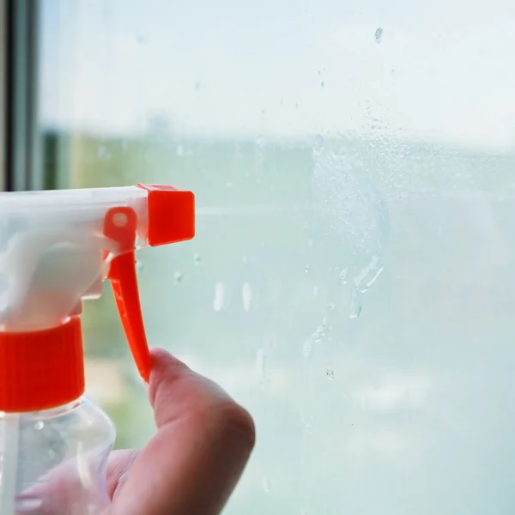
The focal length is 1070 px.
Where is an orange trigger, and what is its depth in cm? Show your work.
Position in the image: (128, 282)
Edge pixels: (116, 209), (147, 382)
Span in pixels = √((147 - 116)² + (382 - 209)²) = 176 px
Real span ≈ 4.9 cm
Distance = focal length × real span / span in pixels = 1070 × 4.9 / 176 = 29.8 cm
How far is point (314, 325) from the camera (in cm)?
37.8
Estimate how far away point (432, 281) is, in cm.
33.5
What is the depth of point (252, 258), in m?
0.41
